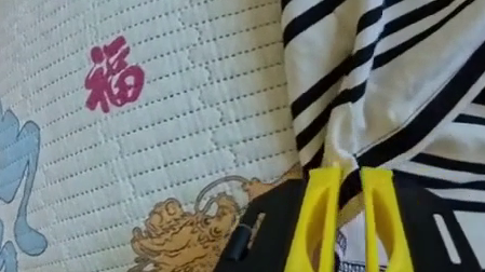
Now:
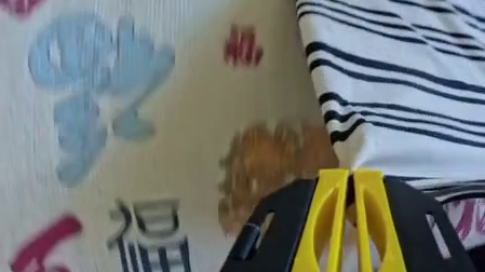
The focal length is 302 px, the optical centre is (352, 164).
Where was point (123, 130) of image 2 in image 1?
[23, 243]
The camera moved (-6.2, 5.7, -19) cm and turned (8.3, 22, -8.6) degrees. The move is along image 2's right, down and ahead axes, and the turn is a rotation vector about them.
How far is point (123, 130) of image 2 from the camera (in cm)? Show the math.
In image 1: (23, 243)
Lens distortion: too large to triangulate
Depth by eye ≈ 21.2 cm
